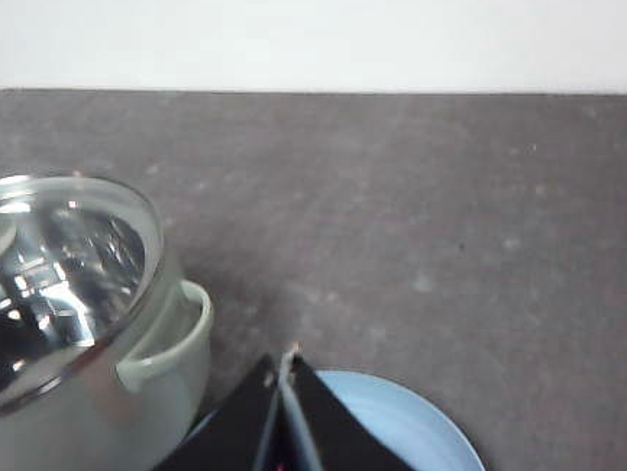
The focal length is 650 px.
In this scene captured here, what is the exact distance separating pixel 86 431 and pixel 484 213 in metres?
0.395

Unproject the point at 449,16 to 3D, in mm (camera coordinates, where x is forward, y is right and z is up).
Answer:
(749, 152, 246)

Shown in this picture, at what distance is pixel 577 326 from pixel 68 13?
77.5 cm

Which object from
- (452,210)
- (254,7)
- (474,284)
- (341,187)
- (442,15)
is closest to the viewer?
(474,284)

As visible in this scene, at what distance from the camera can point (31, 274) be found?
488 mm

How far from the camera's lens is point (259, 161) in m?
0.731

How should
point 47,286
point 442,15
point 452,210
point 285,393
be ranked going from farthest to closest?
1. point 442,15
2. point 452,210
3. point 47,286
4. point 285,393

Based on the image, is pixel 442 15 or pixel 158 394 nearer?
pixel 158 394

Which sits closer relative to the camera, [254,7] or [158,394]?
[158,394]

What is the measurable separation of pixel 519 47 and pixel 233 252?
0.402 metres

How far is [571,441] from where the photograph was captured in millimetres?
414

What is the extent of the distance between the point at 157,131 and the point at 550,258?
1.662ft

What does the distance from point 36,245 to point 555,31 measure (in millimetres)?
573

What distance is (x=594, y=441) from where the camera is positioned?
16.20 inches

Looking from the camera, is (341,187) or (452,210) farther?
(341,187)

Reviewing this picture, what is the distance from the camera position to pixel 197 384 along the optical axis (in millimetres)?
419

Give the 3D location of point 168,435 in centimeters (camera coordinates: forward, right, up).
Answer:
(40.0, -9.0, -12.4)

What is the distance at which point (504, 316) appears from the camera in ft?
1.643

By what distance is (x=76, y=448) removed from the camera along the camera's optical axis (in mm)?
346

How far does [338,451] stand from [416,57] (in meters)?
0.750

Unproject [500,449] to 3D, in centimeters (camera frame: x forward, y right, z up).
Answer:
(41.5, 11.7, -13.5)

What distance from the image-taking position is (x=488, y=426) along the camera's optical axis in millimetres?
430

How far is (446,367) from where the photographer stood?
0.471m
